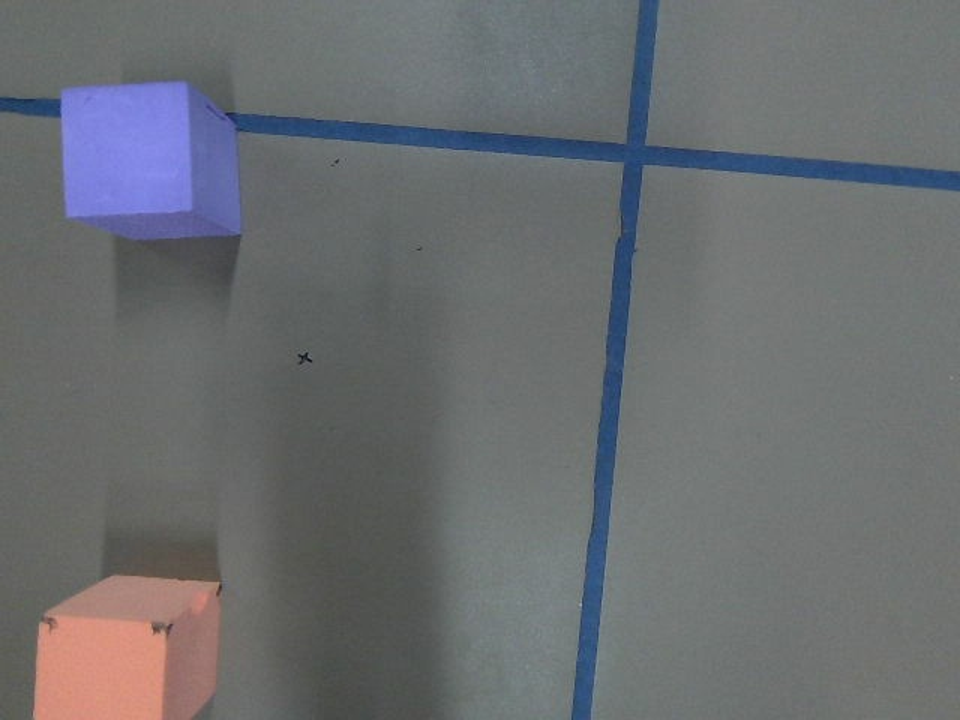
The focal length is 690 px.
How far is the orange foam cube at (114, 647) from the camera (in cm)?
32.6
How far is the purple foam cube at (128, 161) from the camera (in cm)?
31.9
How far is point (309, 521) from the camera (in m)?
0.37
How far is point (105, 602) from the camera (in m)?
0.33
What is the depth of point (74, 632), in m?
0.31
